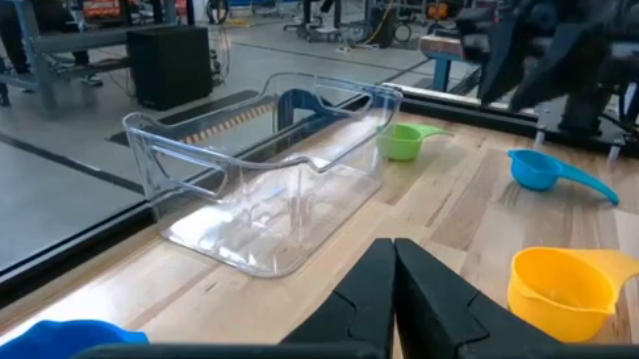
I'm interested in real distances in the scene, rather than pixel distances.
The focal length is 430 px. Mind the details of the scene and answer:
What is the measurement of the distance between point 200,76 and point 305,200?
309.4 cm

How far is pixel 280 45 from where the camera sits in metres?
4.346

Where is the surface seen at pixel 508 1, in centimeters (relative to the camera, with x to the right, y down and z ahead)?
(16.6, -15.6, 36.1)

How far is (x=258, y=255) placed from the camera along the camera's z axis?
376 millimetres

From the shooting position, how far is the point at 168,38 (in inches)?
116.37

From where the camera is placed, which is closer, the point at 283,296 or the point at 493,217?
the point at 283,296

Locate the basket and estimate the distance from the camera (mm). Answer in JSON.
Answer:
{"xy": [263, 188], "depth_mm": 331}

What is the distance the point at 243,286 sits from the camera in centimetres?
34.3

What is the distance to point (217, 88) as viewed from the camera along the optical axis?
127.36 inches

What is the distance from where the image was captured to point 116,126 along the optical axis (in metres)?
2.806

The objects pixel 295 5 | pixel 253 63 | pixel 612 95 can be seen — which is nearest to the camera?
pixel 612 95

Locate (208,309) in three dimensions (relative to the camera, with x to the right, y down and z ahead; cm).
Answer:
(-8.1, 9.6, 31.9)

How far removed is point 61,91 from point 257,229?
372.1 cm

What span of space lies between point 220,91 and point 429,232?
294.8 cm

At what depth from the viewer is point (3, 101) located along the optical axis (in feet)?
10.497

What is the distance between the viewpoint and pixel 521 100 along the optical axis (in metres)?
0.319

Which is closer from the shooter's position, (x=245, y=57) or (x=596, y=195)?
(x=596, y=195)

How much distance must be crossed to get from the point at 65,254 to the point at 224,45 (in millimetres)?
4172
